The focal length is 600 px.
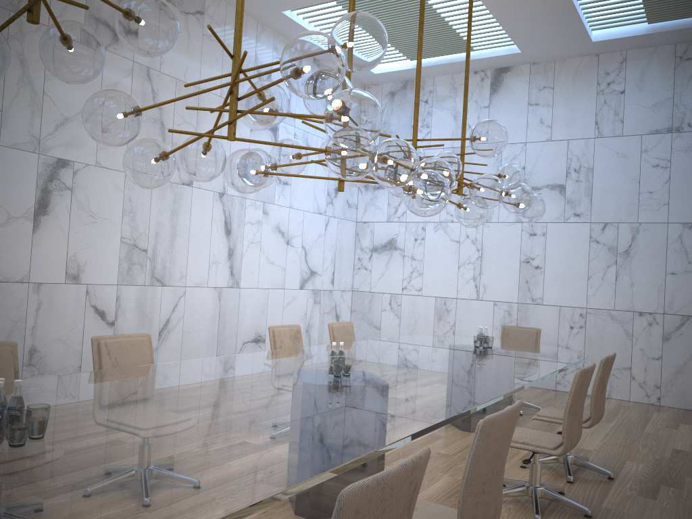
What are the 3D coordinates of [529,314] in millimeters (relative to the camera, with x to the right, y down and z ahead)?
(2804, 842, 9160)

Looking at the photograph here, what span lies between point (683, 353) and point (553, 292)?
1.86 metres

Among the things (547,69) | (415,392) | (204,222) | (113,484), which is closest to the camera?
(113,484)

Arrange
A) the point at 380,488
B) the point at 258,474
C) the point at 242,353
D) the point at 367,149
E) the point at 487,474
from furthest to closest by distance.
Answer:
the point at 242,353 → the point at 367,149 → the point at 487,474 → the point at 258,474 → the point at 380,488

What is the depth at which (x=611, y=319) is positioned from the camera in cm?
855

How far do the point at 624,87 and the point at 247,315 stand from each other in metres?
6.31

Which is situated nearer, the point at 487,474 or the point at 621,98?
the point at 487,474

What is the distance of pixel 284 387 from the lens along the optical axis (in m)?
3.44

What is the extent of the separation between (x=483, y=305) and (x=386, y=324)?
177 centimetres

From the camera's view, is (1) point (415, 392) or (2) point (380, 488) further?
(1) point (415, 392)

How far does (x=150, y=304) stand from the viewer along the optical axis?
7005mm

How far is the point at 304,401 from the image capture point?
3100 mm

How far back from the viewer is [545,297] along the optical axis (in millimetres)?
9049

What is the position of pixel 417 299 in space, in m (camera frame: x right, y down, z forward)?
(1.22, 0.67, 10.16)

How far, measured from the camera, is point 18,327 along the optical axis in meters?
5.69

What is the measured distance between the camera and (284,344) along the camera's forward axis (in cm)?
564

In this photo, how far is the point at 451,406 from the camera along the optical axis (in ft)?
10.5

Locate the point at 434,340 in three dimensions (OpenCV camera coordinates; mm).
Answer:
(998, 914, 6728)

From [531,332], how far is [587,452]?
2.17 metres

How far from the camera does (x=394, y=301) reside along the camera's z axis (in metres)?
10.4

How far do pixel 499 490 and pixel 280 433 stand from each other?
3.21 ft

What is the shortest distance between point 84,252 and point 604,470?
532 cm

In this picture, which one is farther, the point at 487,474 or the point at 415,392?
the point at 415,392
